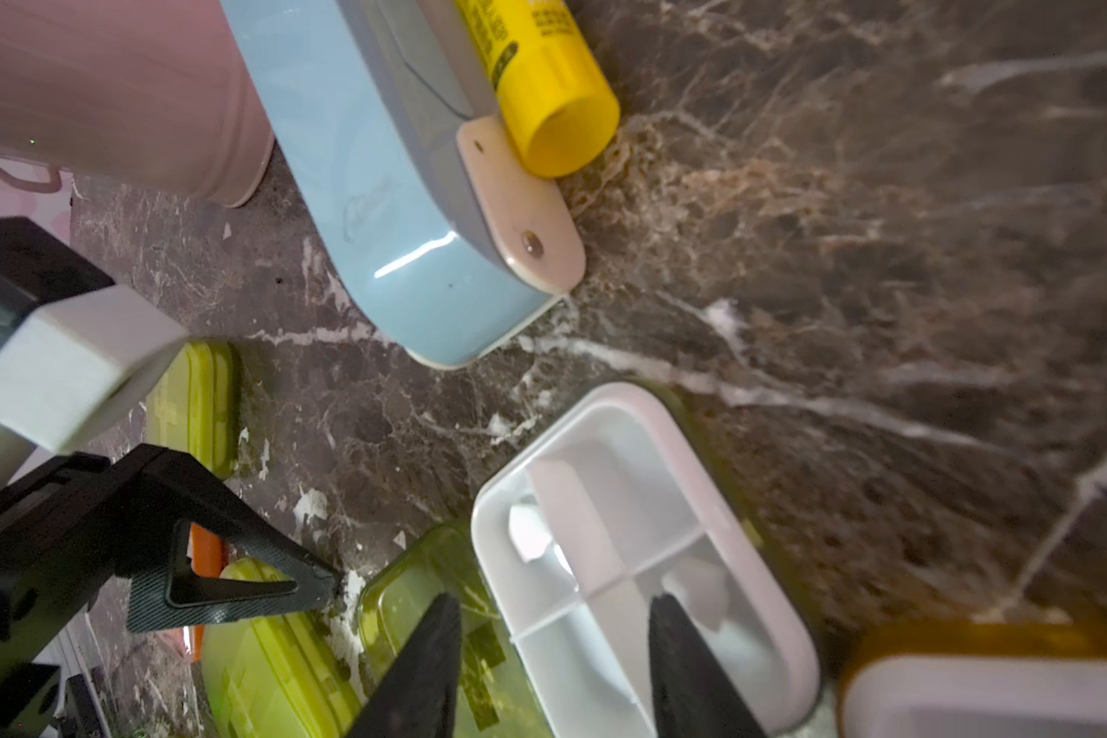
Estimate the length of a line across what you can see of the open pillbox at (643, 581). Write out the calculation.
Actual size ≈ 6.3 cm
Endpoints: (511, 642), (754, 531)
Size in the image = √((754 - 511)² + (642 - 531)²) = 267 px
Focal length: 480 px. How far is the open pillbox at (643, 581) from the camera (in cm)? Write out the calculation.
Distance from the camera = focal length × actual size / size in the image = 480 × 6.3 / 267 = 11.3 cm
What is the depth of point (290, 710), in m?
0.18
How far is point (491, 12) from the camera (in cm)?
11.0
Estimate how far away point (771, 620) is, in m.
0.09
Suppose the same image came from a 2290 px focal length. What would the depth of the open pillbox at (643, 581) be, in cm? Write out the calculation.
Distance from the camera = focal length × actual size / size in the image = 2290 × 6.3 / 267 = 54.0 cm
